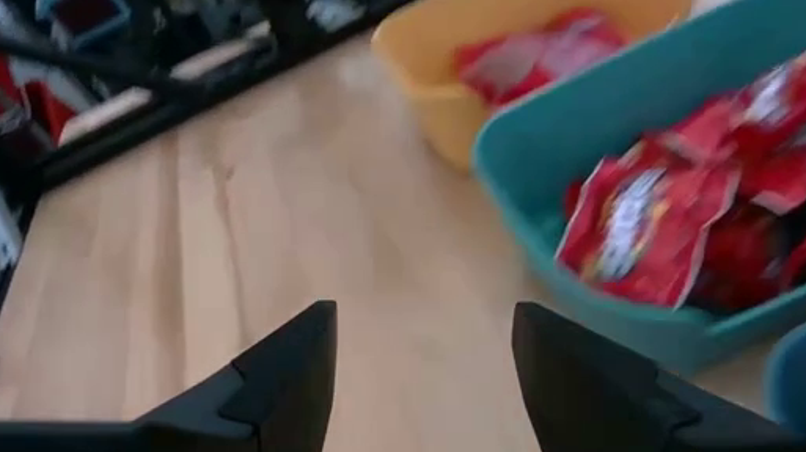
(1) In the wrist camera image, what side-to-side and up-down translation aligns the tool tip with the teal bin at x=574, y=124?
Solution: right by 98 mm, up by 11 mm
